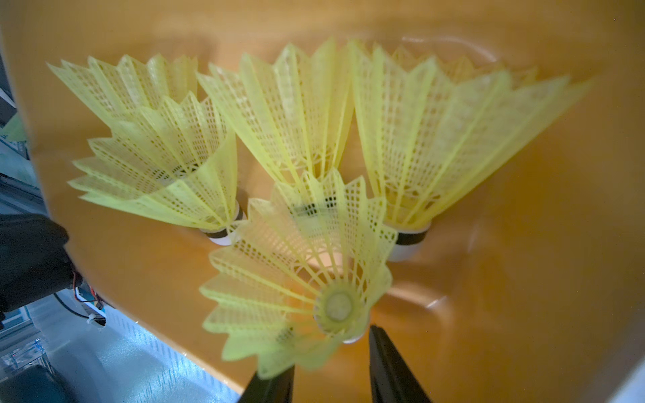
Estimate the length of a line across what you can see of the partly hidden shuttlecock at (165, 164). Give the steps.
Real span ≈ 6.2 cm
Edge pixels: (148, 217), (189, 93)
Apparent span = √((189 - 148)² + (217 - 93)²) = 131 px
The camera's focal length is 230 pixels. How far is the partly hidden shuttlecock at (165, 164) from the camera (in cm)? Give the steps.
Distance = focal length · real span / apparent span = 230 · 6.2 / 131 = 10.9 cm
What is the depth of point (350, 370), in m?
0.107
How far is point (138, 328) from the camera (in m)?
0.275
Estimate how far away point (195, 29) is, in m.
0.125
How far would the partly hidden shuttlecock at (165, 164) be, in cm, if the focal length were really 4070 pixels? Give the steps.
Distance = focal length · real span / apparent span = 4070 · 6.2 / 131 = 192.6 cm
